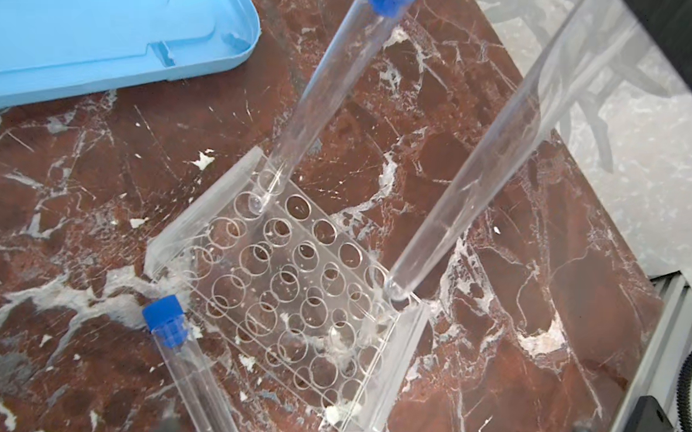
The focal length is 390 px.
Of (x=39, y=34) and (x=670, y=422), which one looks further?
(x=670, y=422)

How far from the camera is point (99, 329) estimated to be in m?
0.184

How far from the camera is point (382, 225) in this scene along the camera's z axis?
0.926 feet

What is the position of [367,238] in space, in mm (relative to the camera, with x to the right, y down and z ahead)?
(16, 15, 272)

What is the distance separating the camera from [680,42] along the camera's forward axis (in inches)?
2.92

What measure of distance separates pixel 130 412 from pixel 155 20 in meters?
0.208

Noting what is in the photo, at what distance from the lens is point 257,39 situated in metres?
0.268

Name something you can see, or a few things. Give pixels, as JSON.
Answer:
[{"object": "clear honeycomb-holed rack", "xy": [297, 297]}]

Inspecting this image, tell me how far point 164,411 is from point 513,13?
1.906 ft

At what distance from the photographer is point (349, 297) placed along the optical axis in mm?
245

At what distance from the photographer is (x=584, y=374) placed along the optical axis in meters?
0.322

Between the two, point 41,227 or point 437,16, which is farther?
point 437,16

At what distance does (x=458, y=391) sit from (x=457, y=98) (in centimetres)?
25.9

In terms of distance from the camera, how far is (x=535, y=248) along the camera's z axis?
35.7 centimetres

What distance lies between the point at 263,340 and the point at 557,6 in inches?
20.60

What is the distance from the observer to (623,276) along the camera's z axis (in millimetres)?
414

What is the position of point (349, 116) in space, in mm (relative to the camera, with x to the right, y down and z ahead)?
(4, -72, 308)

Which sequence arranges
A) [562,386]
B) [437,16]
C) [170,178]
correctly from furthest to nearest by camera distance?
[437,16]
[562,386]
[170,178]
